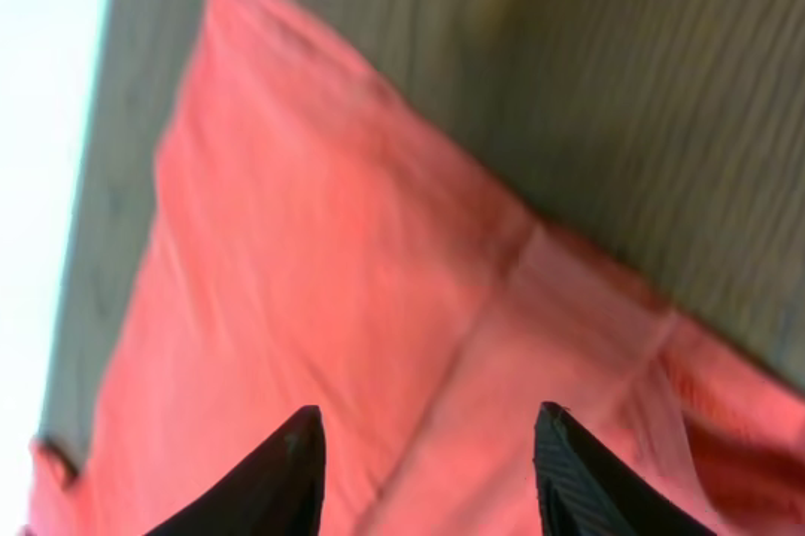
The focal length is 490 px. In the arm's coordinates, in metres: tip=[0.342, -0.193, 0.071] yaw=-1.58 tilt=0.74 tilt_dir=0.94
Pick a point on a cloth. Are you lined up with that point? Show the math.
Cloth: at (340, 298)
Spot straight below the gripper: (574, 367)
Gap right in the image ~ -0.109 m
Gap up in the image ~ 0.017 m
Image right, in the arm's axes = (cos(yaw), sin(yaw)) = (cos(-1.58), sin(-1.58)) = (-0.009, -1.000)
Image up, in the arm's axes = (-sin(yaw), cos(yaw)) = (1.000, -0.009)
Move = gap right * image right + gap up * image up = -0.109 * (-0.009, -1.000) + 0.017 * (1.000, -0.009) = (0.018, 0.109) m
Goal = tip + move = (0.342, -0.193) + (0.018, 0.109) = (0.360, -0.084) m
Distance to move = sqrt(0.018**2 + 0.109**2) = 0.110 m
Lined up (within 0.02 m)? 0.110 >= 0.02, so no
